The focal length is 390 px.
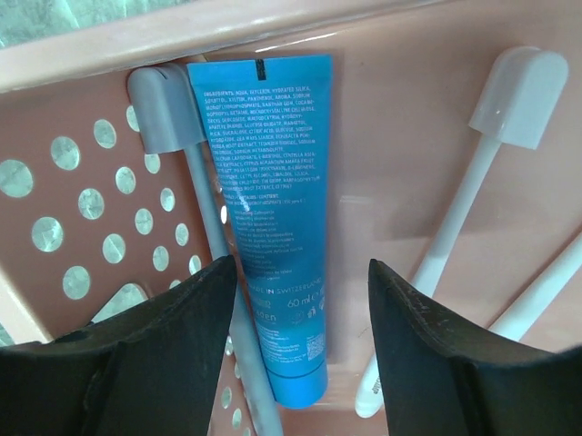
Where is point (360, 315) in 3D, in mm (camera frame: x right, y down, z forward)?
(32, 45, 179)

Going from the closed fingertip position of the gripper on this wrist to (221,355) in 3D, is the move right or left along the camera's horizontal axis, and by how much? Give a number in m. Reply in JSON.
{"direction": "left", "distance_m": 0.027}

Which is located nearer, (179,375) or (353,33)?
(179,375)

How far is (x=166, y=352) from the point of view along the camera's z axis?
8.4 cm

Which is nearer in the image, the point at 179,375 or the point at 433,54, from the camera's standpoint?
the point at 179,375

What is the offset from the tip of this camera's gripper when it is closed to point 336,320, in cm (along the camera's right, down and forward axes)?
(1.8, 2.9, 3.3)

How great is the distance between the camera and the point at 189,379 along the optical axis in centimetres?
9.9

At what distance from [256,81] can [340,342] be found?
0.127m

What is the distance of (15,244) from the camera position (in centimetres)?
8.6

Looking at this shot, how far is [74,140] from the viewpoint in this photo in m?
0.100

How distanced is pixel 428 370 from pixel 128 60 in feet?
0.231

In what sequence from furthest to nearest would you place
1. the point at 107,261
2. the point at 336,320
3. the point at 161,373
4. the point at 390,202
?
1. the point at 336,320
2. the point at 390,202
3. the point at 107,261
4. the point at 161,373

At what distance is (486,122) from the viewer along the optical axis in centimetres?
12.0

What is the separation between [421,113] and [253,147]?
0.190 ft

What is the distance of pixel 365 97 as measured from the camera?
131 mm

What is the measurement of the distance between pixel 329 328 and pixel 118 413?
0.430 ft

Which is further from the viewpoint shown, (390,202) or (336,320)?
(336,320)

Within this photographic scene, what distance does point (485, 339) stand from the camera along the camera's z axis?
7.3cm

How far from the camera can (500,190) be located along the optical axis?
0.454ft

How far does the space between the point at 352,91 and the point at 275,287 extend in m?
0.076

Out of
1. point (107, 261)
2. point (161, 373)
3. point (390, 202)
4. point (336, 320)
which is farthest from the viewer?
point (336, 320)

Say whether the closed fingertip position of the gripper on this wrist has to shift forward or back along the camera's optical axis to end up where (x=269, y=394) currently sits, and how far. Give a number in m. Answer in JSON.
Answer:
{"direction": "forward", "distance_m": 0.029}

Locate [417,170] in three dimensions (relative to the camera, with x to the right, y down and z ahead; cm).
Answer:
(4.6, -1.7, 14.0)

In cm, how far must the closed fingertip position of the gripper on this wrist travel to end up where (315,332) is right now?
3.3

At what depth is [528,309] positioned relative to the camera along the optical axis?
0.157 m

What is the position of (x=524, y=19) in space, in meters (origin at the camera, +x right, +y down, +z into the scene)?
(0.070, -0.059, 0.112)

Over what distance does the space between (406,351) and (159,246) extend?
0.274 ft
